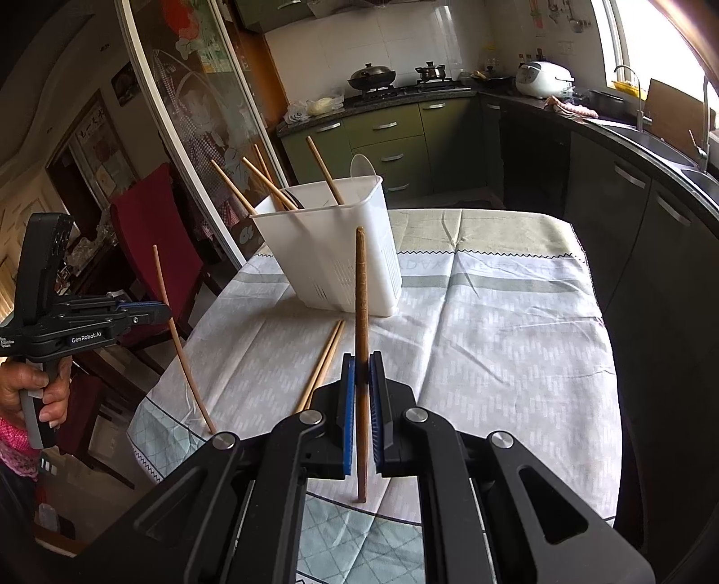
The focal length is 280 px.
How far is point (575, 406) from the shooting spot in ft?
0.623

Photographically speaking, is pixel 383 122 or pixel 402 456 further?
pixel 383 122

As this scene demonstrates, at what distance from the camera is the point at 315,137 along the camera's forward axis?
4.884ft

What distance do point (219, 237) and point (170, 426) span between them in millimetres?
741

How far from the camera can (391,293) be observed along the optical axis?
313mm

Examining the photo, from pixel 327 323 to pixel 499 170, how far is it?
158.7 centimetres

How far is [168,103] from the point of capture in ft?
1.905

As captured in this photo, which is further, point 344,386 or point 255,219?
point 255,219

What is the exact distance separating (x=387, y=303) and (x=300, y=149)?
1.583m

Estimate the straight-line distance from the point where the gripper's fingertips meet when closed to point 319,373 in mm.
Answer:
189

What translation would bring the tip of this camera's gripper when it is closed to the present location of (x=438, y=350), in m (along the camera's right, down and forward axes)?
(0.086, 0.020, 0.155)

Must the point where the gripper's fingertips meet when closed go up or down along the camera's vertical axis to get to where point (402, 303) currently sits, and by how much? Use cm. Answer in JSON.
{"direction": "up", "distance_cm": 2.8}

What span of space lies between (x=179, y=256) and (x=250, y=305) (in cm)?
92.6

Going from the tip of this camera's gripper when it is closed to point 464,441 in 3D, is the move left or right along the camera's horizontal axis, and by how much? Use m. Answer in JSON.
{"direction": "right", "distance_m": 0.030}

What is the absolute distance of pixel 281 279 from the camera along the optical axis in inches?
17.94

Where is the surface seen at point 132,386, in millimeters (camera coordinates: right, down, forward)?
(-1240, 492, 1093)

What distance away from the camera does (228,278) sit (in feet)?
6.301

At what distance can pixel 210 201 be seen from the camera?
2.691 feet

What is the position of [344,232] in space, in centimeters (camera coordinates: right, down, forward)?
(-1.1, -5.9, 25.1)

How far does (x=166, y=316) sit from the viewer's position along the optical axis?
0.707 ft

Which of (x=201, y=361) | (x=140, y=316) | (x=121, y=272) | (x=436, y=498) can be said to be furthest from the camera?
(x=121, y=272)

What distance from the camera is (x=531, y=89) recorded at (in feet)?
2.832

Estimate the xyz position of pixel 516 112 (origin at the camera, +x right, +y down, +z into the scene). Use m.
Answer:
(0.738, -0.857, 0.911)

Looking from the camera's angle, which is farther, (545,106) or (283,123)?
(283,123)

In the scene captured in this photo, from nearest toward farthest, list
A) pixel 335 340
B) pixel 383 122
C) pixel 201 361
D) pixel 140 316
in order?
1. pixel 140 316
2. pixel 335 340
3. pixel 201 361
4. pixel 383 122

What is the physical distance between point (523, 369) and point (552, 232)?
25.6 centimetres

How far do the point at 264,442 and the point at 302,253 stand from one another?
9.78 inches
